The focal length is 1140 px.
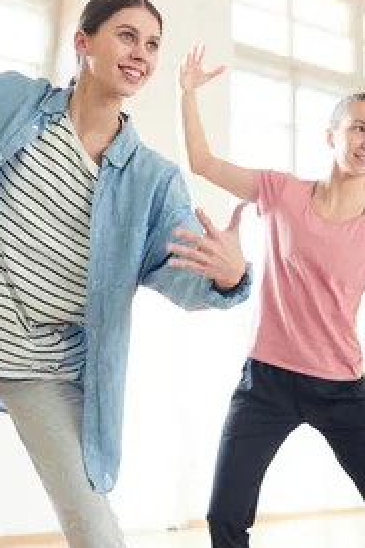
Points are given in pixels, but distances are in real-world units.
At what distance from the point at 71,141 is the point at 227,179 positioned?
0.90 metres

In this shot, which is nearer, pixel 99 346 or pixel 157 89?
pixel 99 346

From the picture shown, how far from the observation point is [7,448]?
4.85 meters

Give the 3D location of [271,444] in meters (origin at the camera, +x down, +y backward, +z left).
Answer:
(0.41, -2.73, -0.21)

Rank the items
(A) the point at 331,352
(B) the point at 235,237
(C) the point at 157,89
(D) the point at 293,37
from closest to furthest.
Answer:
(B) the point at 235,237 < (A) the point at 331,352 < (C) the point at 157,89 < (D) the point at 293,37

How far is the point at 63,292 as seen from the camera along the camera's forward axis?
75.5 inches

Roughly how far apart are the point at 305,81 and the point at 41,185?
15.9 ft

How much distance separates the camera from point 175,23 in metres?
5.54

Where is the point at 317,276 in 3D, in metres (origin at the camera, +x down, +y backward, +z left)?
(0.01, -2.71, -0.32)

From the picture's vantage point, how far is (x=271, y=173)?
9.30 feet

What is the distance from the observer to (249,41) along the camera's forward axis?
632 cm

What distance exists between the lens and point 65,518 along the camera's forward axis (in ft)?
6.08

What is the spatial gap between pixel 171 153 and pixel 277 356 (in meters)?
2.86

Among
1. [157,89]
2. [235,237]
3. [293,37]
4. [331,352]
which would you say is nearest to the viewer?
[235,237]

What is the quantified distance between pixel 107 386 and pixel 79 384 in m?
0.08

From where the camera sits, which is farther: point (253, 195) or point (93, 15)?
point (253, 195)

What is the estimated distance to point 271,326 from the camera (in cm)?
274

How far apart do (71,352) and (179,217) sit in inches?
11.7

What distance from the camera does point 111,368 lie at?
188cm

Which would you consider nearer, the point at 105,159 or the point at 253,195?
the point at 105,159

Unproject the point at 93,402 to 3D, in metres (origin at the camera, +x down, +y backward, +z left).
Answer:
(0.21, -1.88, 0.15)

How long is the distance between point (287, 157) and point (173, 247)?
189 inches

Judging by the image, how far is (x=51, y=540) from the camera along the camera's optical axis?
4.83 metres
